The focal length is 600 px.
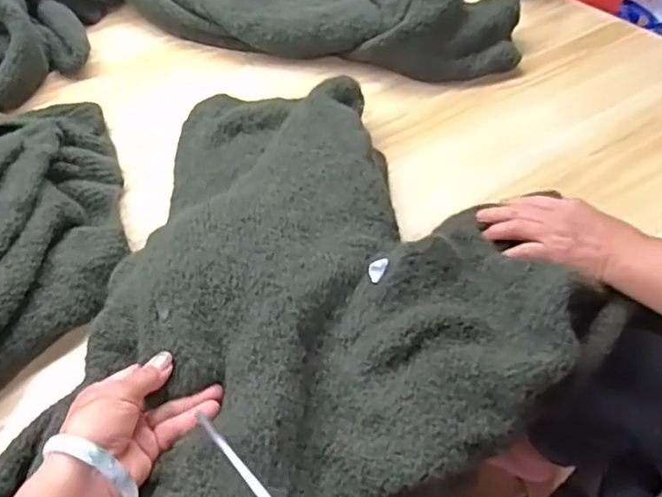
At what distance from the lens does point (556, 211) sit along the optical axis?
634 millimetres

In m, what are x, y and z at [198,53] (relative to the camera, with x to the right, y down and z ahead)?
(-0.200, -0.295, 0.871)

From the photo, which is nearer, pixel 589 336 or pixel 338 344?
pixel 338 344

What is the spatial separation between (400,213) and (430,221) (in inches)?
1.28

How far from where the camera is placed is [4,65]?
706mm

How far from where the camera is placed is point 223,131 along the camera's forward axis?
72.5 cm

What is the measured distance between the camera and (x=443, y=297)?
1.834 ft

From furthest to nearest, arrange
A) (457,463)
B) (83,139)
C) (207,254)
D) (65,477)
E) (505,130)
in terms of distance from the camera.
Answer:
(505,130)
(83,139)
(207,254)
(457,463)
(65,477)

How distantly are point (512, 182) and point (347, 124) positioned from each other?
0.742 ft

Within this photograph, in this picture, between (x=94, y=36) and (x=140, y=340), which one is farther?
(x=94, y=36)

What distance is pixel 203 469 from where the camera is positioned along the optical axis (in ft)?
1.37

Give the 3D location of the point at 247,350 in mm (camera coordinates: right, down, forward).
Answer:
(-67, 79, 470)

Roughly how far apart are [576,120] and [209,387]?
61.1cm

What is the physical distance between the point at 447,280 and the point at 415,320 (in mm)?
80

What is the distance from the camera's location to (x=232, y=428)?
1.428ft

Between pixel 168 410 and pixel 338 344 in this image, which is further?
pixel 338 344

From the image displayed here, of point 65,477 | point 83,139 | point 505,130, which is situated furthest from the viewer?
point 505,130

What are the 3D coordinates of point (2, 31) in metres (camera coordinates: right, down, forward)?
(-0.450, -0.299, 0.741)

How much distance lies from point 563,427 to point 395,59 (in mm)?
528

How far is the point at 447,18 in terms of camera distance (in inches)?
31.38

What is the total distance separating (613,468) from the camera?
125.7cm

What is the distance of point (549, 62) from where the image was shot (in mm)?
922

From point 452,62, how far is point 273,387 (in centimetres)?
55.5
